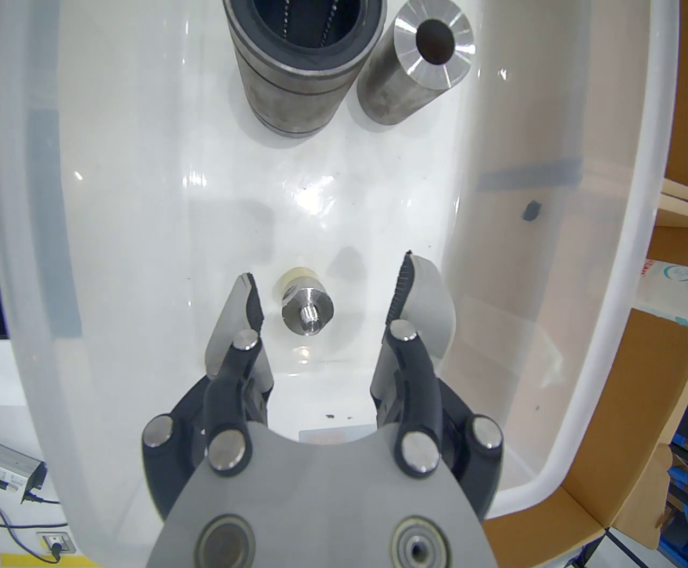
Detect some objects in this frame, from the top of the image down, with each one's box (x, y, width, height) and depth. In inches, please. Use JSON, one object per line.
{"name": "large metal cylinder", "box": [224, 0, 162, 137], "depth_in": 3.0}
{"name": "large metal cylinder", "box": [357, 0, 119, 125], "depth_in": 4.2}
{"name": "white plastic bin", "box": [0, 0, 678, 568], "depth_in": 5.2}

